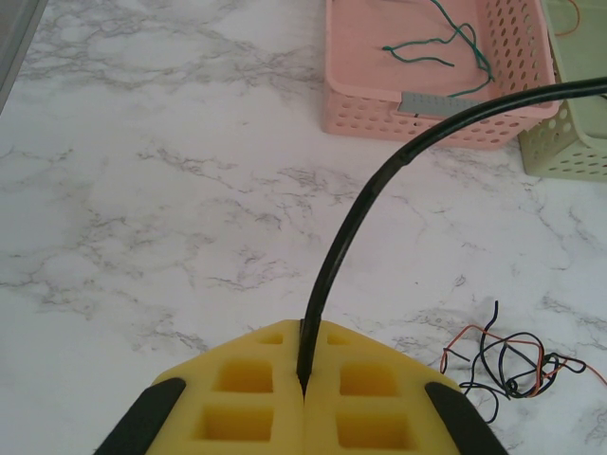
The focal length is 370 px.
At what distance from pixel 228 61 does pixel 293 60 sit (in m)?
0.07

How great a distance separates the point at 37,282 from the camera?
12.42 inches

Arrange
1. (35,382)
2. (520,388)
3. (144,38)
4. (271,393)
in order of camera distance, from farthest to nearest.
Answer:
(144,38) > (520,388) > (35,382) > (271,393)

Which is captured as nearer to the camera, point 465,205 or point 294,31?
point 465,205

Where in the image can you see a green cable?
[467, 45]

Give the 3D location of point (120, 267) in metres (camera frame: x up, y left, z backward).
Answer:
(-0.036, 0.160, -0.326)

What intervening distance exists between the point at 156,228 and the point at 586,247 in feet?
1.39

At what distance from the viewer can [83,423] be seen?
11.16 inches

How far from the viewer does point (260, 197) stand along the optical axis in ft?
1.18

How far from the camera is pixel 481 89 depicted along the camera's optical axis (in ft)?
1.38

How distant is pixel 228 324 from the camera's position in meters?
0.32

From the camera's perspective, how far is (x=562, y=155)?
346 millimetres

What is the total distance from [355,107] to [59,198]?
0.29 metres

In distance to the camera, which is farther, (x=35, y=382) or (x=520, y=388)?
(x=520, y=388)

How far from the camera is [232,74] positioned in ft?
1.33

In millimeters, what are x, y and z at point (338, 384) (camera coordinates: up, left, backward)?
(-27, -6, -64)

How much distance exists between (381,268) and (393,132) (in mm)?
138

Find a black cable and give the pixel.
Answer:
(351, 227)

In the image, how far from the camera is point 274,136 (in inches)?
15.10
